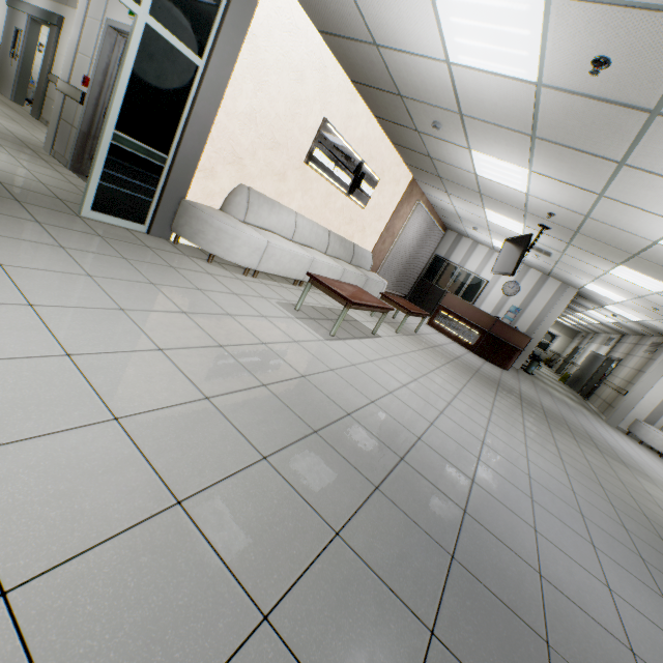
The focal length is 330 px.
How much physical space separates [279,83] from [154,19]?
1631mm

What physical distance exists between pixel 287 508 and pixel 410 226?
9.74 m

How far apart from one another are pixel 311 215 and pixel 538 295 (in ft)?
30.9

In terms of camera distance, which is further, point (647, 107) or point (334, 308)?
point (334, 308)

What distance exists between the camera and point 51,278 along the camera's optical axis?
2.22m

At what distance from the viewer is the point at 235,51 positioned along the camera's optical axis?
12.5 feet

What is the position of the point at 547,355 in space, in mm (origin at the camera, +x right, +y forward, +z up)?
(17439, 26766, -1966)

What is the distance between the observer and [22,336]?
163 cm

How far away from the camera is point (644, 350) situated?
11.8 m

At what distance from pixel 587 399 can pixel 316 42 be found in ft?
52.1

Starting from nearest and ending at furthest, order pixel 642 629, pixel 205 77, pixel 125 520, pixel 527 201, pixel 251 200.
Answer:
1. pixel 125 520
2. pixel 642 629
3. pixel 205 77
4. pixel 251 200
5. pixel 527 201

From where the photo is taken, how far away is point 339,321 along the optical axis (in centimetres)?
414

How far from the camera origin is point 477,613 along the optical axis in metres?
1.50

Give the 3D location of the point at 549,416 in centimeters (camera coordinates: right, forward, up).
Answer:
(442, 672, -173)

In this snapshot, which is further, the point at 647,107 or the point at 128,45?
the point at 128,45

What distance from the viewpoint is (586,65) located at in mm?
2752

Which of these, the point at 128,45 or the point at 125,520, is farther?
the point at 128,45

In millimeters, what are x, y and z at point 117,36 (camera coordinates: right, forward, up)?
(-3070, 4758, 4230)

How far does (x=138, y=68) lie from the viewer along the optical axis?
10.9 feet

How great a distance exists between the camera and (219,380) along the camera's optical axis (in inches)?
83.7

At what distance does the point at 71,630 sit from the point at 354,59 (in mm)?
5985

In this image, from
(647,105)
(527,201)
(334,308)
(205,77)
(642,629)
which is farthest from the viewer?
(527,201)

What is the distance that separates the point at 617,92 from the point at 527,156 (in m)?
1.87
